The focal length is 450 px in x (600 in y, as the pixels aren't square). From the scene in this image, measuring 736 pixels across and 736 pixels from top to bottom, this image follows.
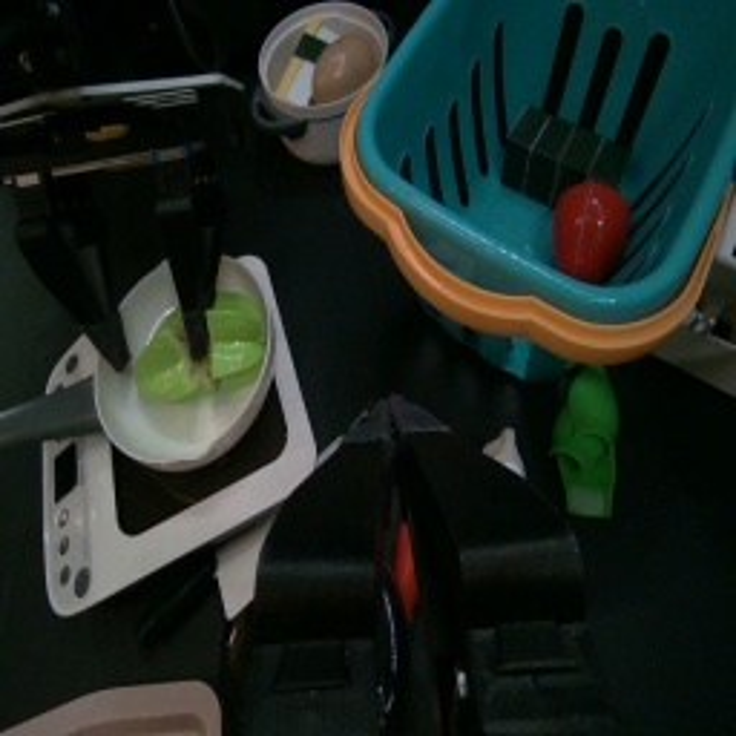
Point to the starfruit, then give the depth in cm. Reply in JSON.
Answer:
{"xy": [237, 357], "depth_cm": 30.5}

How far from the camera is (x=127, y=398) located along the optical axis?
0.307m

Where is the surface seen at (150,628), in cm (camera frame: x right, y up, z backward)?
(-13.4, -12.0, -27.8)

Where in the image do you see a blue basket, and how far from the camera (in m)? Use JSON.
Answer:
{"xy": [435, 245], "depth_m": 0.249}

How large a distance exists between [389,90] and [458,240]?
0.334ft

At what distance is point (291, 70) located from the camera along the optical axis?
46.7cm

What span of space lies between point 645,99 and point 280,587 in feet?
1.365

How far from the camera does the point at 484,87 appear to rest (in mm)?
379

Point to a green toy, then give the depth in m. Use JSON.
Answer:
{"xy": [585, 432], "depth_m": 0.286}

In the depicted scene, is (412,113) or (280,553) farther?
(412,113)

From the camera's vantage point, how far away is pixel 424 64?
31.0 centimetres

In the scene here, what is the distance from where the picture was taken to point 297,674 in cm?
6.9

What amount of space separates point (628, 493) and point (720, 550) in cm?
5.3

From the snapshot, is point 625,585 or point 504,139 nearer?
point 625,585

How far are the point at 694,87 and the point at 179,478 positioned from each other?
1.377 ft

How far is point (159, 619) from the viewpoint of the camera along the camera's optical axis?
279mm

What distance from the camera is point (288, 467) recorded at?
0.284 metres

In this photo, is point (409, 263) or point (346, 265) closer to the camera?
point (409, 263)

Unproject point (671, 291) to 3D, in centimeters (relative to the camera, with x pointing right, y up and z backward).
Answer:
(14.4, 2.8, -21.1)

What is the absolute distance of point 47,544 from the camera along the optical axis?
0.962 feet
